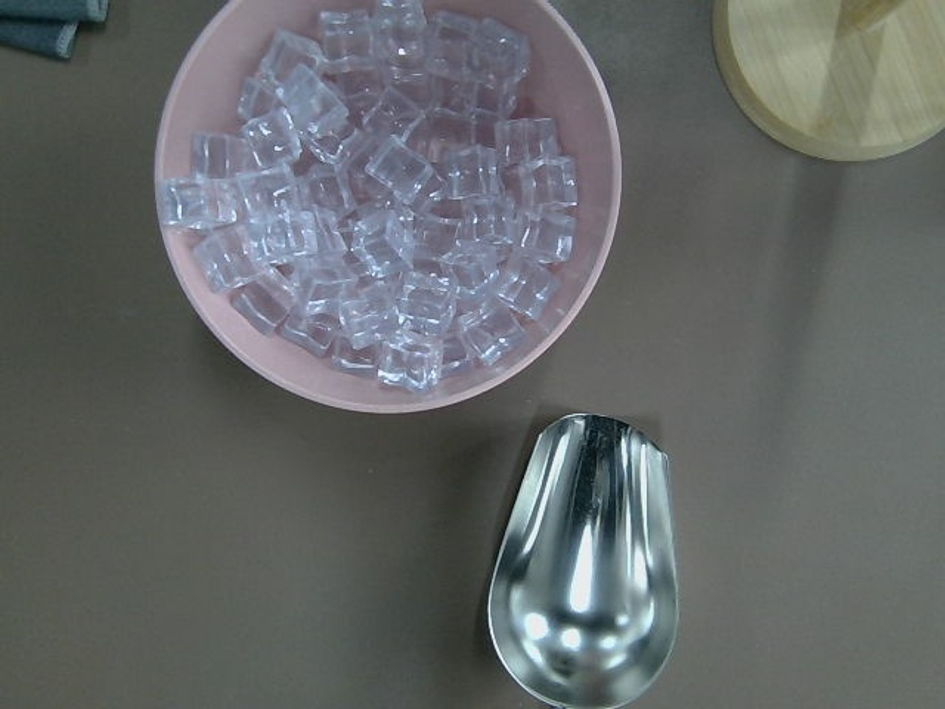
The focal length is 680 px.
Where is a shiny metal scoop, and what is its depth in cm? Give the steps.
Pixel: (582, 594)
Edge pixels: (496, 562), (674, 562)
Apparent size = 674 - 496 = 178 px
Physical size ≈ 9.3 cm
Distance from the camera = focal length × physical size / apparent size = 680 × 9.3 / 178 = 35.5 cm
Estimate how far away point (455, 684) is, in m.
0.395
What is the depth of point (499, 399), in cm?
38.6
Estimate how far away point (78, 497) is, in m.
0.400
